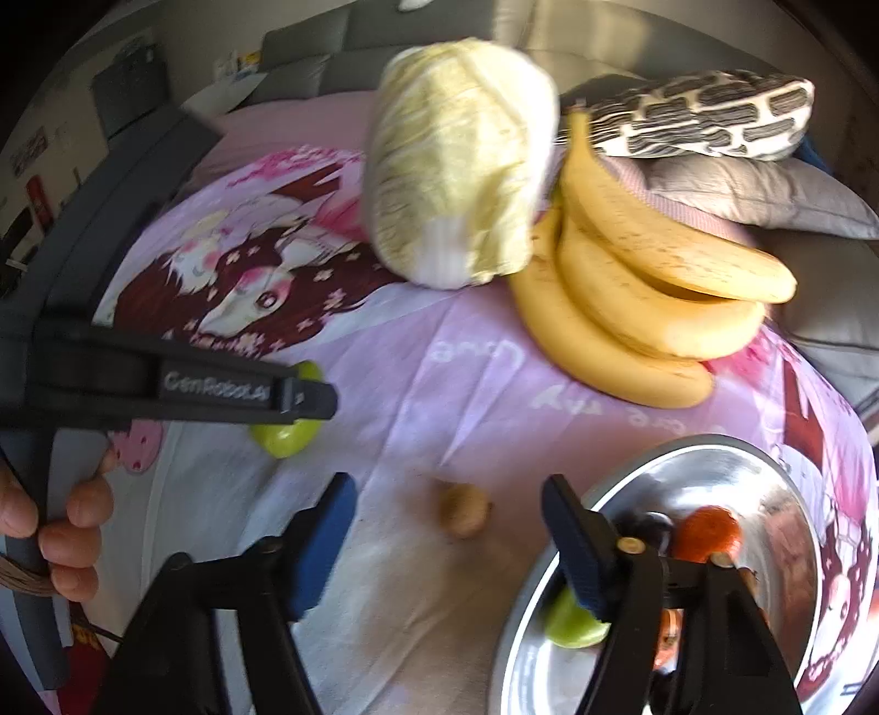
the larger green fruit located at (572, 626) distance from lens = 0.11 metres
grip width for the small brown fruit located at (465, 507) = 0.02 metres
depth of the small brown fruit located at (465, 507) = 0.14 metres
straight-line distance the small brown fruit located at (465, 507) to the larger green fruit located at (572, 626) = 0.07 metres
